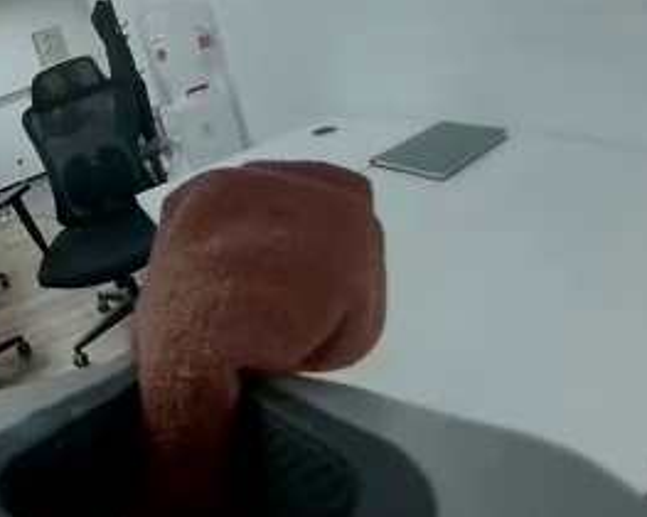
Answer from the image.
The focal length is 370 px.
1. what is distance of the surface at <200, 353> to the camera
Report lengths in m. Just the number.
0.091
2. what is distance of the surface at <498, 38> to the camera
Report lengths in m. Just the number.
0.657
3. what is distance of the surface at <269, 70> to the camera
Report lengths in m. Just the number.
1.295
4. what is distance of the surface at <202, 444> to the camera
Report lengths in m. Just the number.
0.091
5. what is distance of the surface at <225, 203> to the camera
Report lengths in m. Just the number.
0.111
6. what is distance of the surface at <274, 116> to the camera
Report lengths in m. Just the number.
1.429
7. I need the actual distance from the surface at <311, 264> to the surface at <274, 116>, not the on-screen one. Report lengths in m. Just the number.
1.439
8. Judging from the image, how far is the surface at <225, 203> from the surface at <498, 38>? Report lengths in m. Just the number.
0.765
